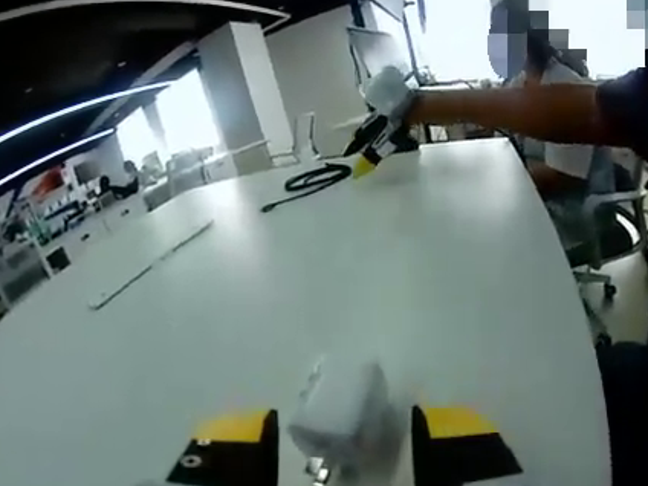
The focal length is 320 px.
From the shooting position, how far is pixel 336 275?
307mm

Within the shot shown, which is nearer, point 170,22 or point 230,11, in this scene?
point 170,22

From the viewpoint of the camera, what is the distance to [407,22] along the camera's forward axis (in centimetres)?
150.6

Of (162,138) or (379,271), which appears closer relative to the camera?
(379,271)

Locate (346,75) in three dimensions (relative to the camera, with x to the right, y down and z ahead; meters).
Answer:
(0.325, -2.649, 4.614)

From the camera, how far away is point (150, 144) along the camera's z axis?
5943 mm

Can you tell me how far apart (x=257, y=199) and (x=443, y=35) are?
14.292 ft

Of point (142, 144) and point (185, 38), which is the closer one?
point (185, 38)

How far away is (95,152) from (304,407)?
8.107 meters

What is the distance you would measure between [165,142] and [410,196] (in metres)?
6.729

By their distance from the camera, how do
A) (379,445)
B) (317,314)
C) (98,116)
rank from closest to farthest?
(379,445) → (317,314) → (98,116)

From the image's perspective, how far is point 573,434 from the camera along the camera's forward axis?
99mm

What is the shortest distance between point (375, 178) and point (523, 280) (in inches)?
16.37

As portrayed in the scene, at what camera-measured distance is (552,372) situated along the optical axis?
13.7 centimetres

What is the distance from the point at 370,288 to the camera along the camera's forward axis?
272mm

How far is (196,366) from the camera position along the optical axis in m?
0.234

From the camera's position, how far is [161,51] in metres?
3.863

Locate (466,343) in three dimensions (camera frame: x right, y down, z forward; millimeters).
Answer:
(90, 63, 183)

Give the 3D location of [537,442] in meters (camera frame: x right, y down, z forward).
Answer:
(0.100, 0.093, 0.105)

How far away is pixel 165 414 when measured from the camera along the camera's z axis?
18.9 cm

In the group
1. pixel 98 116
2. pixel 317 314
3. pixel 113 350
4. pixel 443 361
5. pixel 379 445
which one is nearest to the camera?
pixel 379 445

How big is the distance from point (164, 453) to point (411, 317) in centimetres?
19.7

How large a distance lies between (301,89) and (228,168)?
8.342 feet
